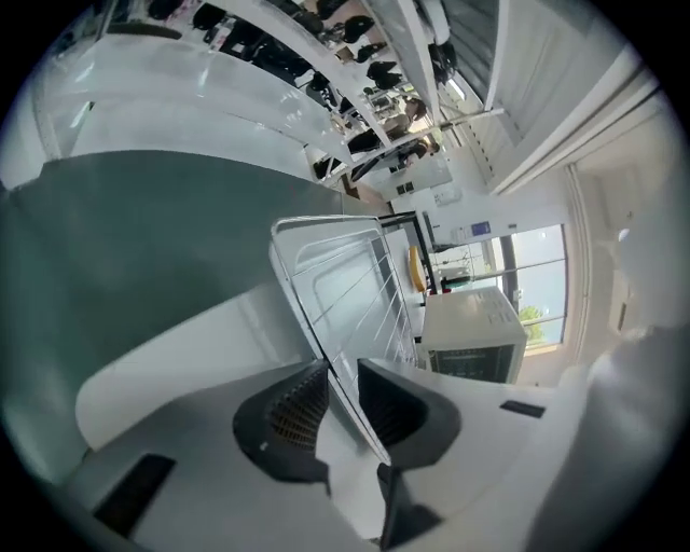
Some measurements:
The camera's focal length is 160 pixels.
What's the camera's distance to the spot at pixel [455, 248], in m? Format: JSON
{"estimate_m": 3.551}
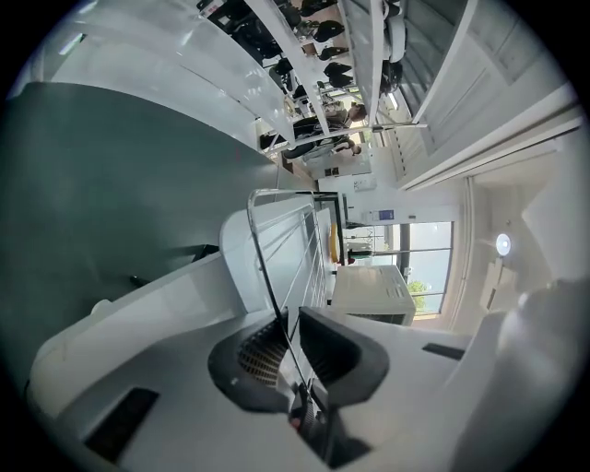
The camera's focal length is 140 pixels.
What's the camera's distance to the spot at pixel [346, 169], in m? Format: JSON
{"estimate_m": 3.643}
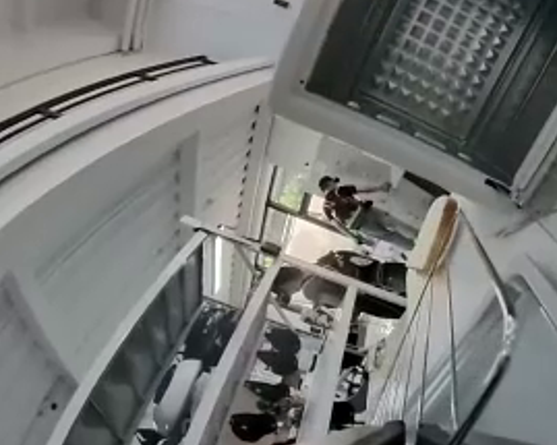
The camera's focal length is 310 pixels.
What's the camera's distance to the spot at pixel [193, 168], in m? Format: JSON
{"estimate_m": 3.403}
